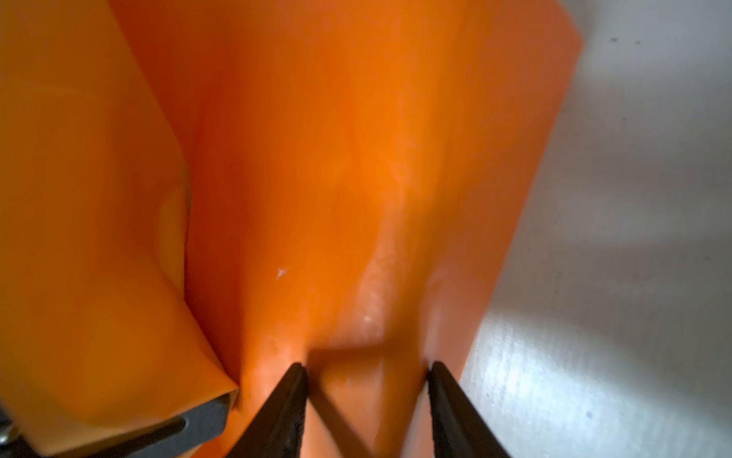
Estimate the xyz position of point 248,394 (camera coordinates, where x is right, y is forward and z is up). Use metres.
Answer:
(-0.050, 0.119, -0.066)

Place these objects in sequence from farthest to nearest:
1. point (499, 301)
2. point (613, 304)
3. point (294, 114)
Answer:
point (499, 301), point (613, 304), point (294, 114)

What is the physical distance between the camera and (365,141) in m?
0.07

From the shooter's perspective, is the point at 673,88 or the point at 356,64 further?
the point at 673,88

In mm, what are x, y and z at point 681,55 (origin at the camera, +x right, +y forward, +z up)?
(107, 90, 56)

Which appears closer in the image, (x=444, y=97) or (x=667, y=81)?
(x=444, y=97)

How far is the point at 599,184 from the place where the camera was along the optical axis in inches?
4.15

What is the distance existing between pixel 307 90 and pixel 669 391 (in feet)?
0.52

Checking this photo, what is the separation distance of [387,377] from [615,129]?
4.65 inches

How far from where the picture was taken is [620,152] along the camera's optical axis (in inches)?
3.97

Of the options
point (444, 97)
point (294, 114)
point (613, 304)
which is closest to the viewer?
point (444, 97)

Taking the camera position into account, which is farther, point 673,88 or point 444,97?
point 673,88

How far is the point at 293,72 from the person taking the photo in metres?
0.09

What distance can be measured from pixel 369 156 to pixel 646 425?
0.454 feet

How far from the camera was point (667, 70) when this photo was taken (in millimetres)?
92

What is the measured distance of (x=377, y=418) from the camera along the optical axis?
0.09 m

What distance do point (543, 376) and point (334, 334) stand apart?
96 millimetres

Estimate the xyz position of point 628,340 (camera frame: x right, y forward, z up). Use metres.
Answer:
(0.100, 0.104, -0.040)

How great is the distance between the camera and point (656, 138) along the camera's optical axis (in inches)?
3.75

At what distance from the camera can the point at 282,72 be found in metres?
0.09

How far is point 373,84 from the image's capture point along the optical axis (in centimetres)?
6.9

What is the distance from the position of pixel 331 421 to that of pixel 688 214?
13.9 cm
